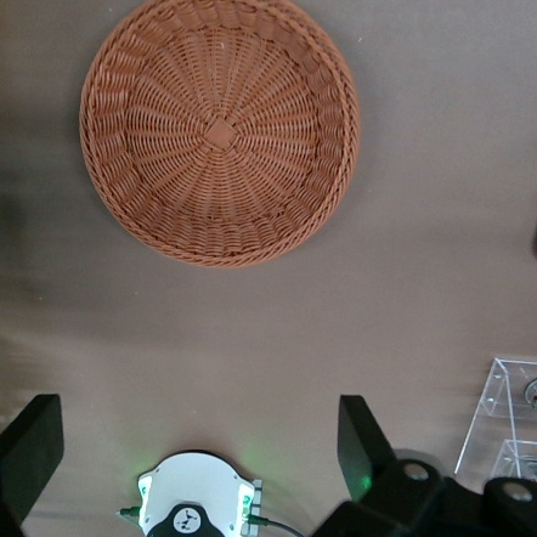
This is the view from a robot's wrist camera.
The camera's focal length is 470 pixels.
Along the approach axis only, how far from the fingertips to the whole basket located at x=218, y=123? approx. 38.9 cm
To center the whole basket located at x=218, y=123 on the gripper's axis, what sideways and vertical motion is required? left by 0.9 cm, up by 13.3 cm
